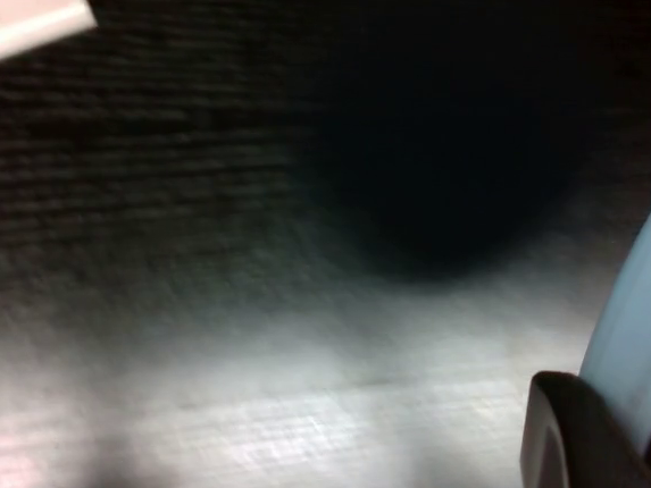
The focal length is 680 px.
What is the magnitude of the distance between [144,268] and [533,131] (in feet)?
0.458

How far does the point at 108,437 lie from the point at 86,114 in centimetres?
10.4

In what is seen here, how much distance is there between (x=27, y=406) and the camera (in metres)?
0.211

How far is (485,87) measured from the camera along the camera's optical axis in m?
0.233

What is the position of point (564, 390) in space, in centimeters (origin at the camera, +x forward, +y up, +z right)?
(10.3, -2.2, 3.5)

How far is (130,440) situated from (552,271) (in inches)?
6.46

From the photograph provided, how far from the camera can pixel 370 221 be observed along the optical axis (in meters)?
0.232

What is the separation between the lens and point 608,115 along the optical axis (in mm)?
251

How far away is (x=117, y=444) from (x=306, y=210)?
3.90 inches

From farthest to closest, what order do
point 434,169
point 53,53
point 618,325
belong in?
point 434,169 → point 53,53 → point 618,325

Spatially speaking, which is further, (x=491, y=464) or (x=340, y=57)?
(x=491, y=464)

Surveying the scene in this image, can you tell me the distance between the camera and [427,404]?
0.258 meters

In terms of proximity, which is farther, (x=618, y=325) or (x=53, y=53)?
(x=53, y=53)

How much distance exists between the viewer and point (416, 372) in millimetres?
253

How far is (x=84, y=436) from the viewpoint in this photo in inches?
8.74

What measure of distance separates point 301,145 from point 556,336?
0.126 metres

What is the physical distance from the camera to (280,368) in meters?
0.236

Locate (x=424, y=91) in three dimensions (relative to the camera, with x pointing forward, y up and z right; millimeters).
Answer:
(227, 50, 33)

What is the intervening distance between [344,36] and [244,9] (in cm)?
3.3

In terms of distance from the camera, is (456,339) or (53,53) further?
(456,339)

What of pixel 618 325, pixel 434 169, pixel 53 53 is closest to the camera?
pixel 618 325

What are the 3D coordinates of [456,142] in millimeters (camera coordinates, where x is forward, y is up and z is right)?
(233, 34, 44)

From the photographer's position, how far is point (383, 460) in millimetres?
259
